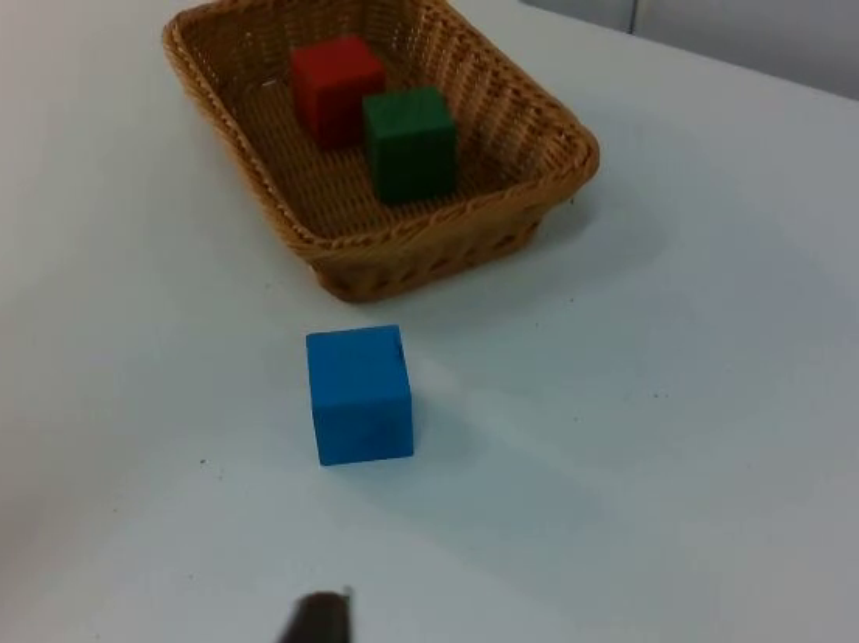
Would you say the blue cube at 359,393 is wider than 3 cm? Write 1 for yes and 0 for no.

1

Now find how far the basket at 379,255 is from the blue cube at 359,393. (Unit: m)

My estimate is 0.093 m.

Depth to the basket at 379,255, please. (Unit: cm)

The basket at 379,255 sits about 50.6 cm away.

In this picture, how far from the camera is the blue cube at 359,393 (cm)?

About 45.2 cm from the camera.

